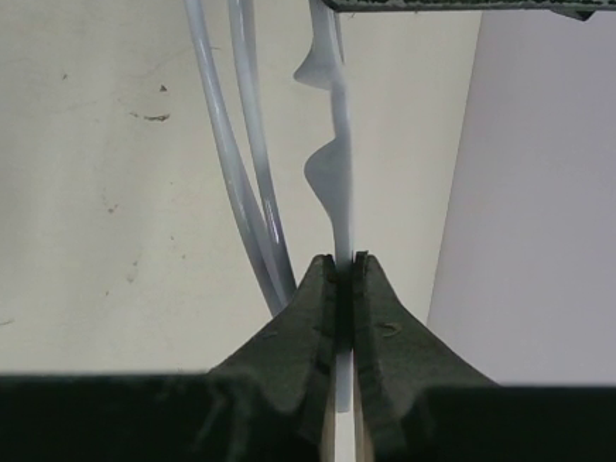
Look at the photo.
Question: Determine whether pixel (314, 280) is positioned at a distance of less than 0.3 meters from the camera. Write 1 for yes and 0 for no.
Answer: 1

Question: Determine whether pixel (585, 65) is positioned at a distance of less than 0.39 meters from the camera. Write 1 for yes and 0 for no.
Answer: 0

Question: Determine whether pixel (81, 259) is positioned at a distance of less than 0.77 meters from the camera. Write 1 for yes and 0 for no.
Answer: 1

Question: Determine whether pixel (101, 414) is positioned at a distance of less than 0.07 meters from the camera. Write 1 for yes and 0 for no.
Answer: 1

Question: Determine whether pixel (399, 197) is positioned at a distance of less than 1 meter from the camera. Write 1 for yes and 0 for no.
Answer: 1

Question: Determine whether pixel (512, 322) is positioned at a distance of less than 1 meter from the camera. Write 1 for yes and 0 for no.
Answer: 1

